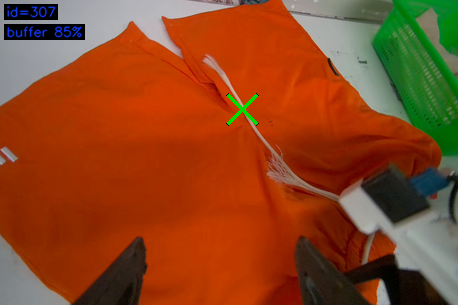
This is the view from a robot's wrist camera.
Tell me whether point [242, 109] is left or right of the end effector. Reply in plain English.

Right, as far as I can tell.

